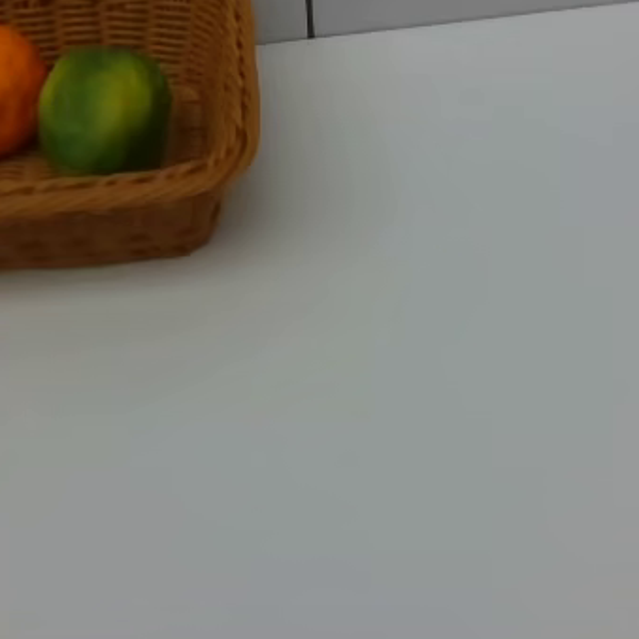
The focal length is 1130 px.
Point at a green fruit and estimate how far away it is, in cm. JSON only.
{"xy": [106, 95], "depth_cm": 53.9}
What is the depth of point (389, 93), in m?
0.642
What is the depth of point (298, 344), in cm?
51.3
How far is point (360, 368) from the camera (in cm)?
49.9
